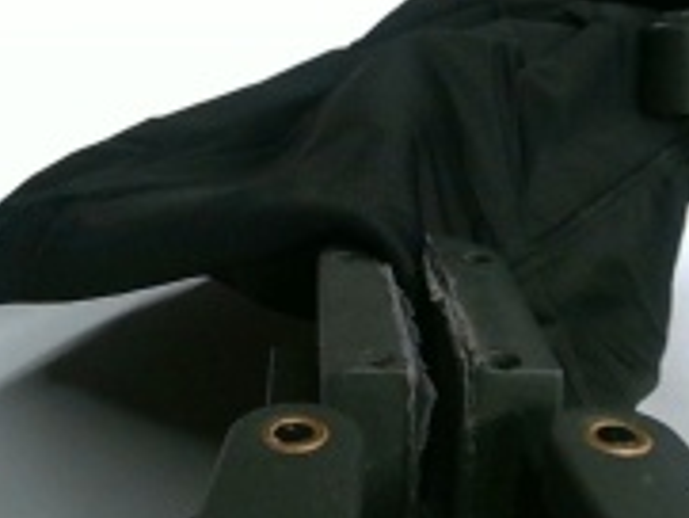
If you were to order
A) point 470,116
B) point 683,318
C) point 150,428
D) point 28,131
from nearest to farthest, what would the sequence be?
point 470,116 < point 150,428 < point 28,131 < point 683,318

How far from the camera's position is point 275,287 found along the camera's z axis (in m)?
0.151

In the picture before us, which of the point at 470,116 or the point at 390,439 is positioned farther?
the point at 470,116

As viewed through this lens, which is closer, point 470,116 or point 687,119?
point 470,116

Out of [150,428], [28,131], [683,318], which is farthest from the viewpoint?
[683,318]

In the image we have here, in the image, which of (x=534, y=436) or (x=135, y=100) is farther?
(x=135, y=100)

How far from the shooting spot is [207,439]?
21.5 cm

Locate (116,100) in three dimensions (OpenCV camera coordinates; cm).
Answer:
(-7.9, -5.4, 28.2)

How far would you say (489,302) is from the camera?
96mm

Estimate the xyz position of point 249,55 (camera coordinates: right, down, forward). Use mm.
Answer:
(-39, -84, 338)

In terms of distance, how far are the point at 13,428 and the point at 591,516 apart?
15.6 cm

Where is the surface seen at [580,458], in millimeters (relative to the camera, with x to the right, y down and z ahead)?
(20, 17, 71)

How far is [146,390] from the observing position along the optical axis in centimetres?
21.4

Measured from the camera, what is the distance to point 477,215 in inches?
6.94

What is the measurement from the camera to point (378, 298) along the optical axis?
0.101 meters

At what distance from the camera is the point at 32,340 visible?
0.673ft

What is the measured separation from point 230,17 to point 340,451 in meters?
0.308

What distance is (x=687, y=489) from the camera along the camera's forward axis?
6.7cm

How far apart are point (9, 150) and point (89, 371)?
7.9 cm

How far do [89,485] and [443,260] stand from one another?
116mm

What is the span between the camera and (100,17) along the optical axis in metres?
0.308

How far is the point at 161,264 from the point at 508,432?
0.255ft

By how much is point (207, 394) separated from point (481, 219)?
0.304 feet
